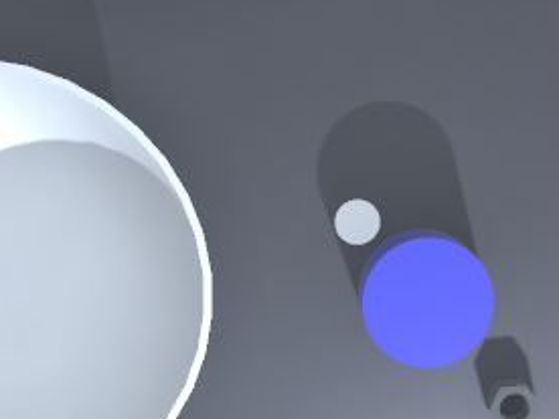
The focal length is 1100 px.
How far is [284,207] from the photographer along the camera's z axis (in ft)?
1.488

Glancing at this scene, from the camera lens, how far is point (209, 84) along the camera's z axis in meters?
0.447

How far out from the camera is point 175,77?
44.7 cm

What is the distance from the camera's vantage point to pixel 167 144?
45.1 centimetres

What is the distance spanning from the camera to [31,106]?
1.379ft

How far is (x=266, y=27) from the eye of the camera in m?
0.444

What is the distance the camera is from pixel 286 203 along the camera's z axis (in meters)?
0.453

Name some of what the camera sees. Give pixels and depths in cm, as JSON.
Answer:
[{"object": "coin", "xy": [357, 221], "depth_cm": 45.2}, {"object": "cap", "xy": [426, 298], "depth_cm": 43.3}]
